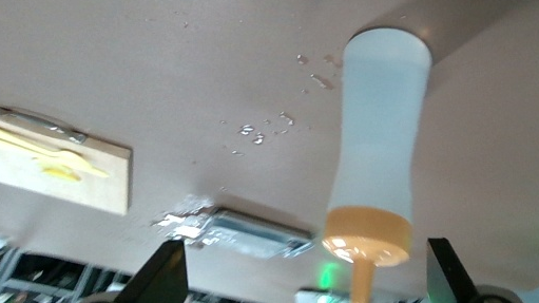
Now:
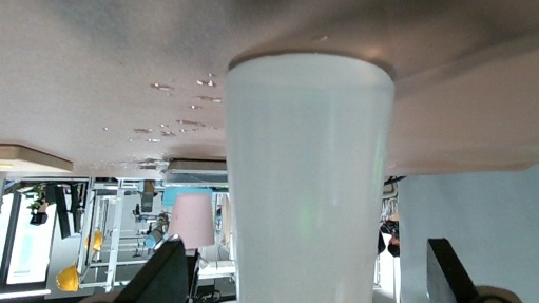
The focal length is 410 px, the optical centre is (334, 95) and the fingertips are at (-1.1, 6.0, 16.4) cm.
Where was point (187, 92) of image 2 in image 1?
[310, 69]
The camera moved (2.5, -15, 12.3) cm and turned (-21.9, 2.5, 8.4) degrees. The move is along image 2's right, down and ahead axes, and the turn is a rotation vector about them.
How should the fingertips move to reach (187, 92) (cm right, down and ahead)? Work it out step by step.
Same point in image 1: (310, 69)
Lens distortion: small
Corrected for the turn = (310, 69) rotated by (21.9, -2.5, -8.4) degrees = (272, -95)
Parallax in y = -95 - 92 = -187 px
Pixels from centre = -95 - 95 = -190 px
Depth = (focal length * move down - pixels from centre * move ahead) / parallax = (410 * (-15) - (-190) * 12.3) / (-187) = (-6150 - (-2337)) / (-187) = -3813 / (-187) = 20.4 cm
Right of the camera = (x - centre x) * depth / focal length = (187 - 334) * 20.4 / 410 = -7.3 cm
Down from the camera = (y - centre y) * depth / focal length = (92 - 95) * 20.4 / 410 = -0.1 cm
Offset = (right, down, depth) - fingertips = (-7.3, -0.1, 20.4) - (-1.1, 6.0, 16.4) = (-6.2, -6.1, 4.0) cm
Between the fingers? no
